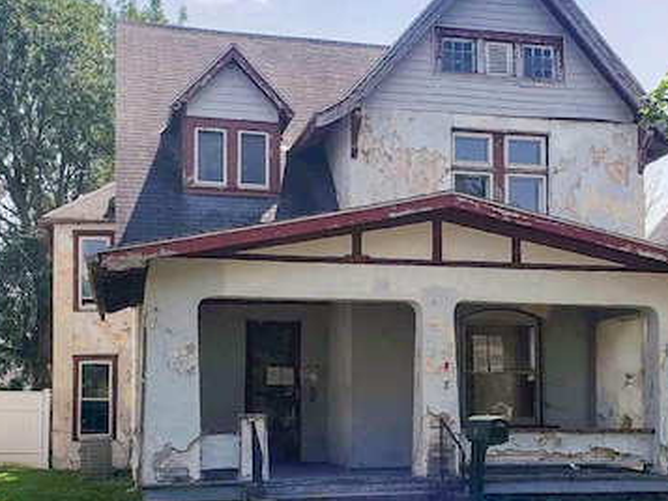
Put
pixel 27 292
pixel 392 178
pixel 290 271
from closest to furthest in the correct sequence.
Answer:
pixel 290 271
pixel 392 178
pixel 27 292

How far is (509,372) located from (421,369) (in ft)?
12.3

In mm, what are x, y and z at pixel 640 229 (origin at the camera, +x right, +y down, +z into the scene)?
(5095, -361, 17588)

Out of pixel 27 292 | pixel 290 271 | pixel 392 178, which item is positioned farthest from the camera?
pixel 27 292

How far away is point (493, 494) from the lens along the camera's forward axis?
45.0 ft

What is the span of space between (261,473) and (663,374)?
5583 millimetres

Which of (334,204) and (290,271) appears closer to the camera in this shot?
(290,271)

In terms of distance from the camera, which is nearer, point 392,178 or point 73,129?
point 392,178

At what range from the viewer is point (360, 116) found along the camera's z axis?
16.9 meters

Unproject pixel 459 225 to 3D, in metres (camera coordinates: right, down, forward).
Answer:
(1.67, -0.34, 14.31)

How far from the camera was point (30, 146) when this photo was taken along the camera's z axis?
3954 centimetres

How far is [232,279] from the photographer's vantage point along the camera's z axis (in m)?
13.5

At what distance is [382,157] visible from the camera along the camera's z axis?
1708 cm

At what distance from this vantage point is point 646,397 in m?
14.9

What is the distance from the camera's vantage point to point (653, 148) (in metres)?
18.4

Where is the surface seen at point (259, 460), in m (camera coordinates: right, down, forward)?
(-0.95, 2.70, 13.94)

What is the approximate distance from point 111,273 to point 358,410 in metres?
4.17

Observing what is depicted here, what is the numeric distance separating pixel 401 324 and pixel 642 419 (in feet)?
13.6

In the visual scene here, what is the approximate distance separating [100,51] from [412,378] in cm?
2654

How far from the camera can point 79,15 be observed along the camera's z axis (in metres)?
39.5

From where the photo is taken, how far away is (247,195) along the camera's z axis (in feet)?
57.5

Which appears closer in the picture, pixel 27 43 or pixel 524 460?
pixel 524 460

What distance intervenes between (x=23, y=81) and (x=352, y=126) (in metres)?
25.3
